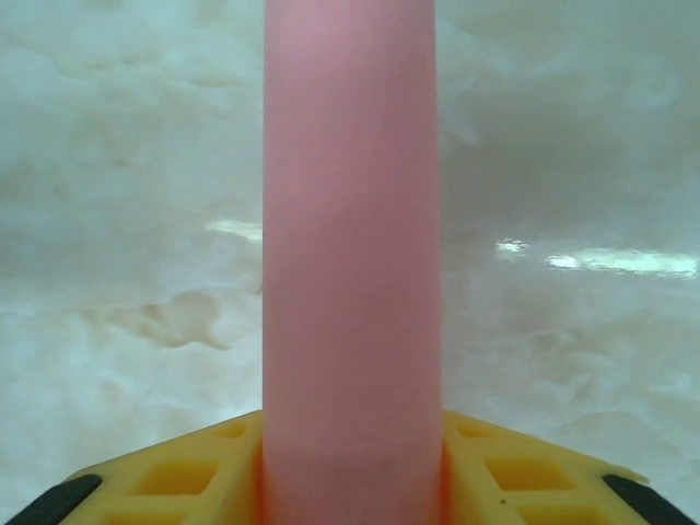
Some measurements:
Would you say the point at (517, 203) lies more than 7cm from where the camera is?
yes
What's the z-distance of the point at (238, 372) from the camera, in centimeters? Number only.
19
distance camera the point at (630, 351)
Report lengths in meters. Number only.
0.16
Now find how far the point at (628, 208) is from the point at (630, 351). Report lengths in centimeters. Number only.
5
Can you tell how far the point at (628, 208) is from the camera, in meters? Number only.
0.15
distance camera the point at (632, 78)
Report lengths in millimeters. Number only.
146
